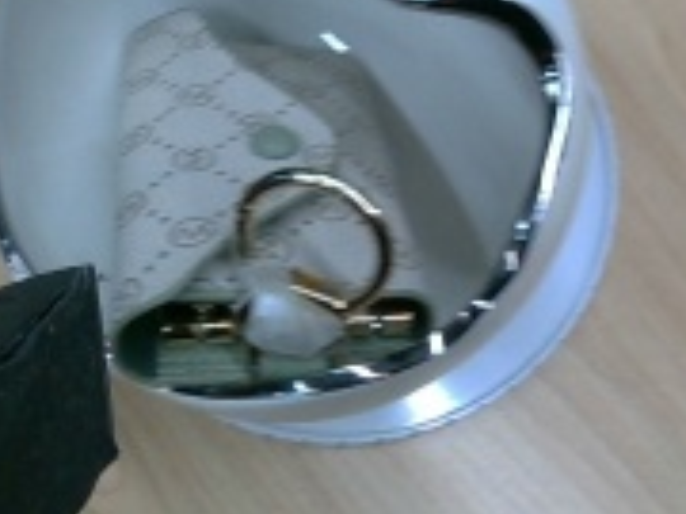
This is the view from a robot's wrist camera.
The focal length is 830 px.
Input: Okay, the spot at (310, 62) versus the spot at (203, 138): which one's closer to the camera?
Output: spot at (203, 138)
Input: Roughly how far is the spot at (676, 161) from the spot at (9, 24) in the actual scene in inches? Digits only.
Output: 7.9
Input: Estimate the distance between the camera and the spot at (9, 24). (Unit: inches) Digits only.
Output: 7.2
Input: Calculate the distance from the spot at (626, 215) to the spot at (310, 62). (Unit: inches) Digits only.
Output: 4.5
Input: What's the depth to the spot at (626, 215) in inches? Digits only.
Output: 10.3
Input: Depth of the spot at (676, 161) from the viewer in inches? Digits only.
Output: 10.5
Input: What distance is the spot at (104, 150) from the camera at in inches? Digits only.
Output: 8.0
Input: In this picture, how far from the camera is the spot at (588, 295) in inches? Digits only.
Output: 9.9
